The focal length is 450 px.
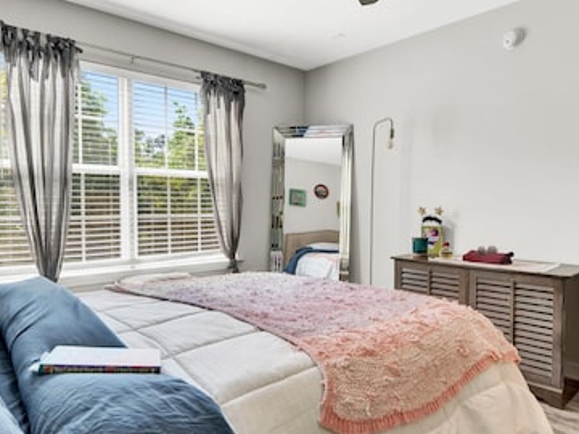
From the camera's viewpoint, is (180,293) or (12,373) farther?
(180,293)

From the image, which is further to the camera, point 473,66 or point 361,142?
point 361,142

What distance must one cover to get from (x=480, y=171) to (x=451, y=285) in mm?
946

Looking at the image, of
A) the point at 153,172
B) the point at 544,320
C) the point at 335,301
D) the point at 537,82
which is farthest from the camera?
the point at 153,172

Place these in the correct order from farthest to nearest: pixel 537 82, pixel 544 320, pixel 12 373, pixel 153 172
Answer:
pixel 153 172
pixel 537 82
pixel 544 320
pixel 12 373

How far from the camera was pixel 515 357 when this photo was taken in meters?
1.71

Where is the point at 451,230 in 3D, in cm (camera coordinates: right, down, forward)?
(131, 11, 351)

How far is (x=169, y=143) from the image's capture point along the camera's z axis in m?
3.86

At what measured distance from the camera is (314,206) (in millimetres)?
4337

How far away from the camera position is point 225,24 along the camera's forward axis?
364 centimetres

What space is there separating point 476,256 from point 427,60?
68.2 inches

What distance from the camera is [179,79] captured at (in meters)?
3.85

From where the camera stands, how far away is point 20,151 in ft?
9.98

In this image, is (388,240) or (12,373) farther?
(388,240)

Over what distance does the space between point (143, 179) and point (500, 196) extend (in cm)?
279

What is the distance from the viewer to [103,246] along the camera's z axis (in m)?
3.56

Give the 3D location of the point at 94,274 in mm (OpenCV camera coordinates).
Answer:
(-1431, 423, 3443)

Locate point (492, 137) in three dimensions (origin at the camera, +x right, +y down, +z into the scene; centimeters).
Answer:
(153, -60, 324)

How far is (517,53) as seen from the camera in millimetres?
3087

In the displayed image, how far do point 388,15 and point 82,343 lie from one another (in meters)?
3.10

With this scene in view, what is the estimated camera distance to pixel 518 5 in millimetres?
3061

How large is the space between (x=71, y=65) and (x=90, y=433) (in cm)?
305

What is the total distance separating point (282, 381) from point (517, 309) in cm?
209
